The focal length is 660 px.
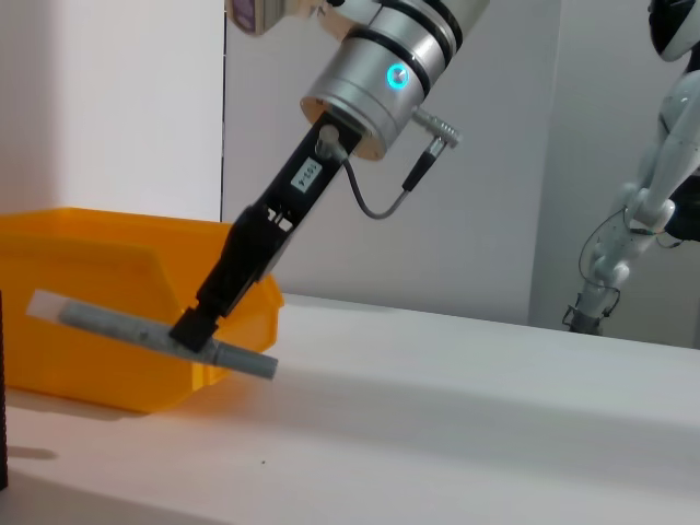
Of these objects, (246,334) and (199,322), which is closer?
(199,322)

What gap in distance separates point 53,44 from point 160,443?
14.09 inches

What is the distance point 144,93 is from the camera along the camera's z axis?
699mm

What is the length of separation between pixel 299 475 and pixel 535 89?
0.546 m

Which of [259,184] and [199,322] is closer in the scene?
[199,322]

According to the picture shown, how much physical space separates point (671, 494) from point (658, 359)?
28.2 centimetres

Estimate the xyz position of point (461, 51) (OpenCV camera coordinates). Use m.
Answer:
(0.136, -0.246, 0.772)

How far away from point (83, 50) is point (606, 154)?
1897 millimetres

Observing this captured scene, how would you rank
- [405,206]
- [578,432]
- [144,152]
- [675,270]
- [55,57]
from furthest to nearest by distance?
[675,270]
[405,206]
[144,152]
[55,57]
[578,432]

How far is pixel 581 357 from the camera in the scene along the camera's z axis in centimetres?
64.4

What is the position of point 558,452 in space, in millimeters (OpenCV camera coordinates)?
(141, 123, 440)

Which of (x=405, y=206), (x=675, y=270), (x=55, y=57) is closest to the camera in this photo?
(x=55, y=57)

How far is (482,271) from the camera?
31.67 inches

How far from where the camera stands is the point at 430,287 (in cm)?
82.3

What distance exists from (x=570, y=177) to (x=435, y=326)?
5.385ft

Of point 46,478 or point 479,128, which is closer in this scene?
point 46,478

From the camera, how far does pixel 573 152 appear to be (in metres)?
2.185

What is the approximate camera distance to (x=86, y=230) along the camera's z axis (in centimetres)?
58.7

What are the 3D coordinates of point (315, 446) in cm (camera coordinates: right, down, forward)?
(-1.7, 11.6, 42.7)

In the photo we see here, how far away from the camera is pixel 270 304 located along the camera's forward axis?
0.538 meters

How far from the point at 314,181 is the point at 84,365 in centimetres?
23.0

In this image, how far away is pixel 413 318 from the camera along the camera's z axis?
29.87 inches

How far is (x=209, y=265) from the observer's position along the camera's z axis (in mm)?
556
